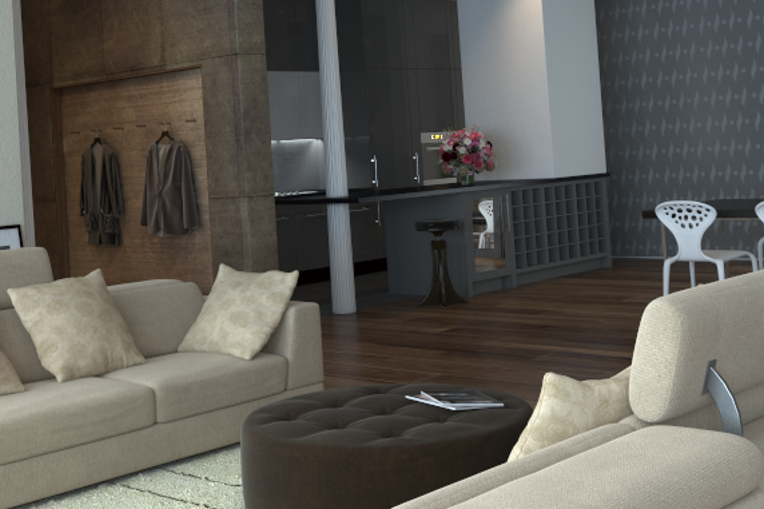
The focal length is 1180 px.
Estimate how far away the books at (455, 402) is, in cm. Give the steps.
Edges: (405, 398), (503, 404)
Real size ≈ 35.2 cm
Size in pixels = √((503 - 405)² + (404 - 398)²) = 98 px
Depth = focal length × real size / size in pixels = 1180 × 35.2 / 98 = 423.8 cm
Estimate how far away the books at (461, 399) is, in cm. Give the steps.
Edges: (423, 399), (503, 402)
Real size ≈ 28.8 cm
Size in pixels = √((503 - 423)² + (402 - 399)²) = 80 px
Depth = focal length × real size / size in pixels = 1180 × 28.8 / 80 = 424.8 cm
